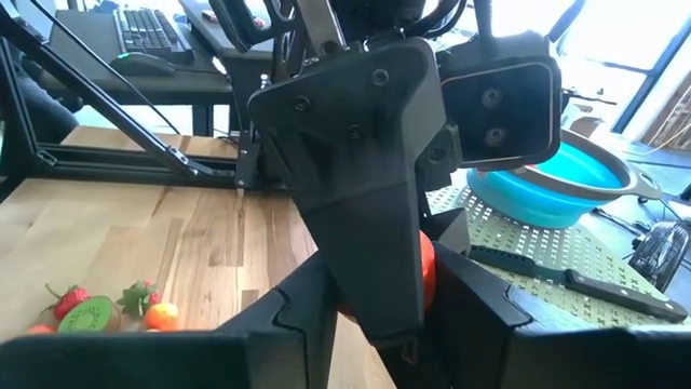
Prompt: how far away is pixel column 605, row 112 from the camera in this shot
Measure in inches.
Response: About 175.6 in.

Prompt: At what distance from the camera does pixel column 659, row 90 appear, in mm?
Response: About 4327 mm.

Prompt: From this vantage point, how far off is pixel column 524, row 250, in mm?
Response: About 360 mm.

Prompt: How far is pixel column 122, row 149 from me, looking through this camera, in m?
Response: About 0.610 m.

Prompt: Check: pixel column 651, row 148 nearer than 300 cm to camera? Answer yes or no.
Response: No.

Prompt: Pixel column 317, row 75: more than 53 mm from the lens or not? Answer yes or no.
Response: Yes.

